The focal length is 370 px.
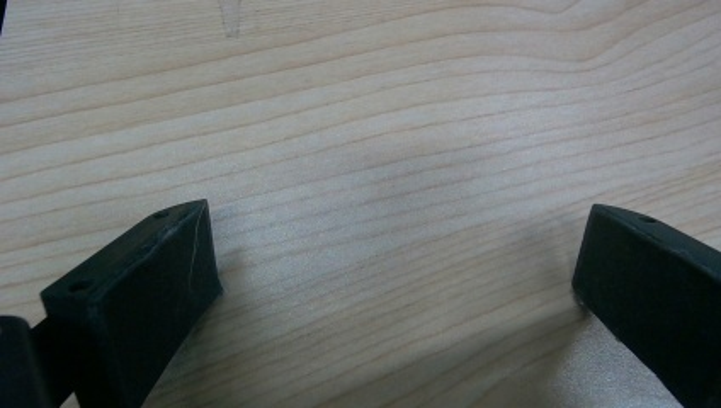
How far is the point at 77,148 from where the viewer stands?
11.6 cm

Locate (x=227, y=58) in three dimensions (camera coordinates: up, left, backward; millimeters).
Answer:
(52, 48, -131)

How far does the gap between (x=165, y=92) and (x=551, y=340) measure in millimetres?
140

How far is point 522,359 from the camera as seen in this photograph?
0.092 meters

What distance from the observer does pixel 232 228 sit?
0.106 metres

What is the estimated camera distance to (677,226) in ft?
0.346

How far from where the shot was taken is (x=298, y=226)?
106 mm

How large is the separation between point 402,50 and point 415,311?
0.299 feet

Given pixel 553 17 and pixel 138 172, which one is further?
pixel 553 17

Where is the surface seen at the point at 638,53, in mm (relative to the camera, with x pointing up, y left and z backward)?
(54, -100, -132)

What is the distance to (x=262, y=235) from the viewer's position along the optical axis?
0.343ft

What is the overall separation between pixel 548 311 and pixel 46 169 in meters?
0.152

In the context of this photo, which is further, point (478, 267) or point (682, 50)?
point (682, 50)

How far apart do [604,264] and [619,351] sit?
0.103 ft

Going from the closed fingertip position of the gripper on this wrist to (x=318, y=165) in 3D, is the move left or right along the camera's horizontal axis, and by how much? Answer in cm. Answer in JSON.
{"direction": "left", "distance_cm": 2.2}

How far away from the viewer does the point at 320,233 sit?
10.5 cm

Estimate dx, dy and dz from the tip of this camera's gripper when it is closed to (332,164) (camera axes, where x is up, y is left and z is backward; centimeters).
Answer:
(2.0, 1.8, 0.0)

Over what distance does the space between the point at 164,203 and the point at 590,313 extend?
4.82 inches

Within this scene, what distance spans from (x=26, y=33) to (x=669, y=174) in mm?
227

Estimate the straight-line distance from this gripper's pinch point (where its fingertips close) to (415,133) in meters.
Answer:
0.032

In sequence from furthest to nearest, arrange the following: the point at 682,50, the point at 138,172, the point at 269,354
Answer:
1. the point at 682,50
2. the point at 138,172
3. the point at 269,354

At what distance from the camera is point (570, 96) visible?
4.89 inches

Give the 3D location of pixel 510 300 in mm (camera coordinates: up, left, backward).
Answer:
(-25, -40, -97)

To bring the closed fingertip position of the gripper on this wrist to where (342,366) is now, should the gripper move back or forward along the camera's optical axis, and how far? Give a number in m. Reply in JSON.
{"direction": "back", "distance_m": 0.022}

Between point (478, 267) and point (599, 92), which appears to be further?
point (599, 92)

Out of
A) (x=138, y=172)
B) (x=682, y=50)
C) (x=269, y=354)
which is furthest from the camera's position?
(x=682, y=50)

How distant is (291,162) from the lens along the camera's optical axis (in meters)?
0.114
